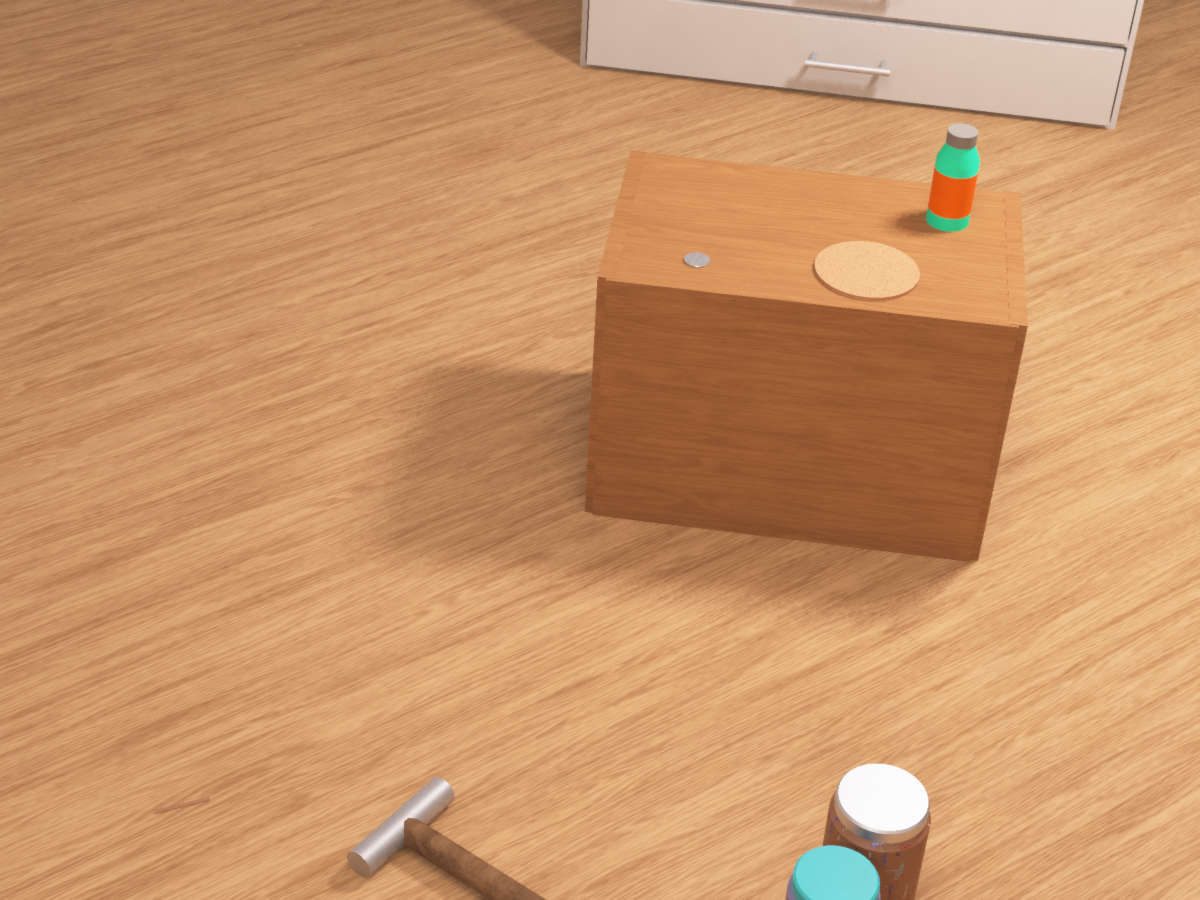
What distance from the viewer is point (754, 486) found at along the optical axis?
2050 millimetres

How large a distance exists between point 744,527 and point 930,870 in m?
0.467

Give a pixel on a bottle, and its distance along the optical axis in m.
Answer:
(954, 180), 1.991 m

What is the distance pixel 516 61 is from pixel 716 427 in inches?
42.63

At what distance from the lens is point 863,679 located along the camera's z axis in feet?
6.314

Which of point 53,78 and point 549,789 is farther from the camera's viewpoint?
point 53,78

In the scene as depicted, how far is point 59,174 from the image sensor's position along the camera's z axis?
8.543 ft

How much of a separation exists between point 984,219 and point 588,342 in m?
0.520

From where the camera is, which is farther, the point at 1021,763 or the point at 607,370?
the point at 607,370

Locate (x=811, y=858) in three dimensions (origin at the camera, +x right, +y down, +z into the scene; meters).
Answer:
(0.167, 0.322, 1.584)

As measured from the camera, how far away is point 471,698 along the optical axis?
187.9 cm

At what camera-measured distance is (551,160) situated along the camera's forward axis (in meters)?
2.693

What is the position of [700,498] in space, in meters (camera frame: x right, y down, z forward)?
(0.104, 0.050, 2.069)

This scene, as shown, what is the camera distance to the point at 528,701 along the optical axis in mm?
1880

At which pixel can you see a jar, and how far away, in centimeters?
[882,824], 160.6 centimeters

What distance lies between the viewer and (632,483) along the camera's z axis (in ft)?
6.790

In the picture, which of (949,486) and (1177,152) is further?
(1177,152)

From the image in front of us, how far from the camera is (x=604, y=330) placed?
1.960 metres

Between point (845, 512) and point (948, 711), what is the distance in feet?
0.835
